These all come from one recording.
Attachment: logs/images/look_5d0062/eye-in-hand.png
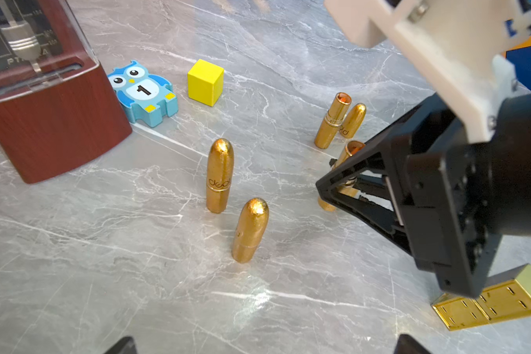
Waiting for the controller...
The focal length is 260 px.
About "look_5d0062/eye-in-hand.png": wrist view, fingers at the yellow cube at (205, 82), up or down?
Shift up, then it points at the yellow cube at (205, 82).
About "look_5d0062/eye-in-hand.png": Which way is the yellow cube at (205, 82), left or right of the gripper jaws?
Left for the yellow cube at (205, 82).
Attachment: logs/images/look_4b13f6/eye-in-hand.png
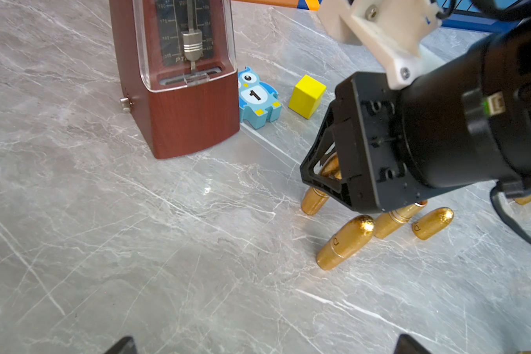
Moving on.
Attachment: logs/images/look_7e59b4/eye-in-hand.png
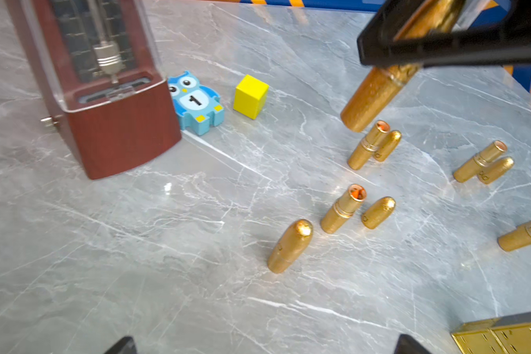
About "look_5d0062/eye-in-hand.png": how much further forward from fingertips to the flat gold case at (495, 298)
Roughly 7 centimetres.
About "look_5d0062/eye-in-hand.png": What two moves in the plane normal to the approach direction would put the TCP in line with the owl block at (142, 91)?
Move the gripper 12 centimetres to the left and 6 centimetres up.
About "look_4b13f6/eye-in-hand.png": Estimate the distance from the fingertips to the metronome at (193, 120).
The fingertips are 19 centimetres from the metronome at (193, 120).
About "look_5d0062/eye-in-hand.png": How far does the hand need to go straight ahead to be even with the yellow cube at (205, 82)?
The yellow cube at (205, 82) is 23 centimetres ahead.
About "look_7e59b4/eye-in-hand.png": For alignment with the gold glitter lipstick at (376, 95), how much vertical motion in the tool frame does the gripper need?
About 7 centimetres up.
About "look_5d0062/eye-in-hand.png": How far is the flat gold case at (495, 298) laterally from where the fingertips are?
That's 16 centimetres to the right.
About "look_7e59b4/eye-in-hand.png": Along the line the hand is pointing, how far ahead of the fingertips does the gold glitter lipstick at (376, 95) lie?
Approximately 9 centimetres.
